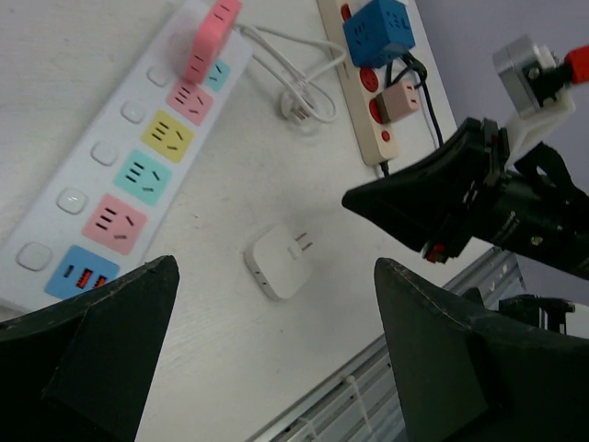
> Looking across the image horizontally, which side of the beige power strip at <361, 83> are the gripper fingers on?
left
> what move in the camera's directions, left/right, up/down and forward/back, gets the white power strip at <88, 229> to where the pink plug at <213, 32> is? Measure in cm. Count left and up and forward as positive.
[-7.9, 14.6, 2.5]
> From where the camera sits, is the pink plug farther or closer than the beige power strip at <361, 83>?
closer
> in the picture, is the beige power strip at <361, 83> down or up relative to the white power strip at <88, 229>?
up
